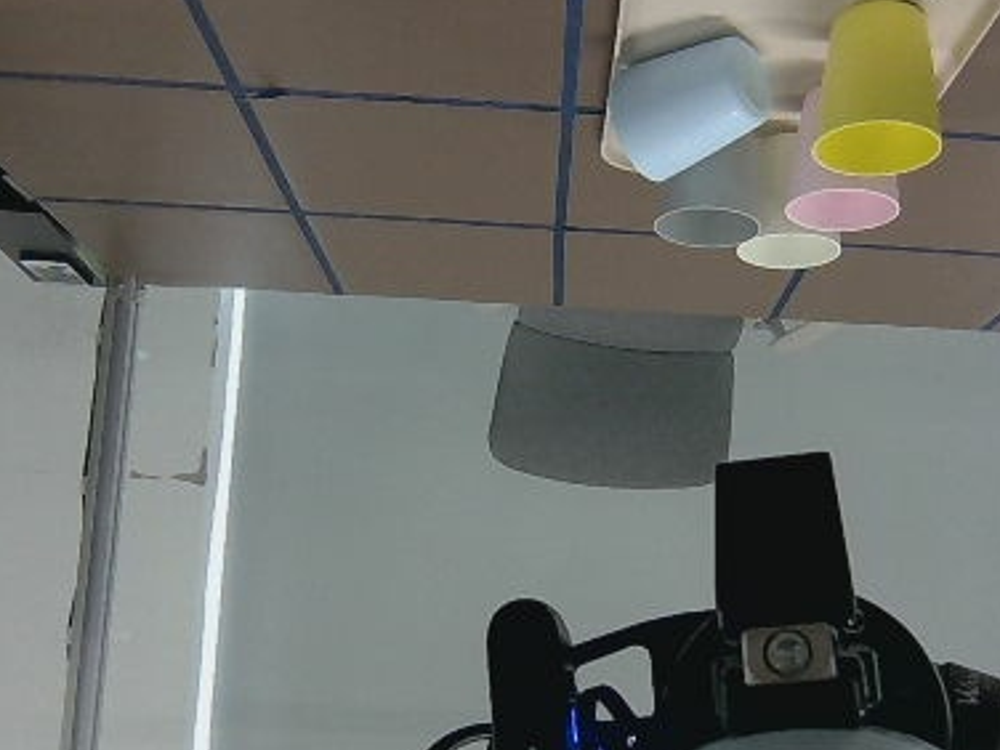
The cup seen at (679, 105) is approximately 6.6 cm in width.
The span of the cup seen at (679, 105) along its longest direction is 10.1 cm.
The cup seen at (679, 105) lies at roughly 78.4 cm from the camera.
